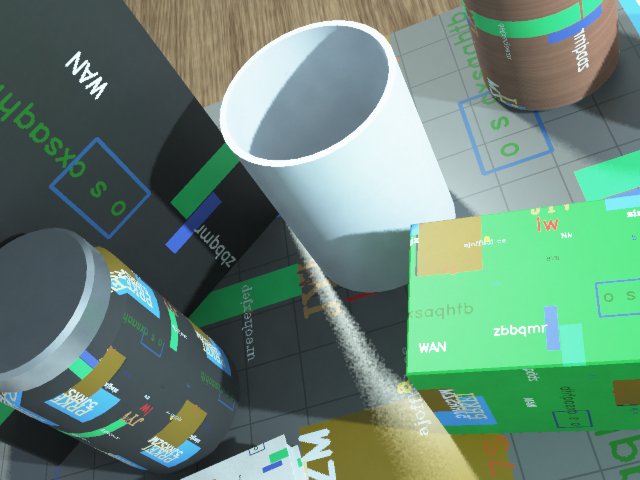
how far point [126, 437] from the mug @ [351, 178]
~14.8 cm.
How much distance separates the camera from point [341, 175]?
~30.2 cm.
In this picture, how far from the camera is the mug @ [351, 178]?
~30.5 cm.
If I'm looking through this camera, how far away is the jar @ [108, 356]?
~28.6 cm.
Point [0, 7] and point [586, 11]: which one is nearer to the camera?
Point [0, 7].
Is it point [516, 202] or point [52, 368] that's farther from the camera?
Point [516, 202].
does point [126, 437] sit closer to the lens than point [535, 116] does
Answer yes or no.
Yes.
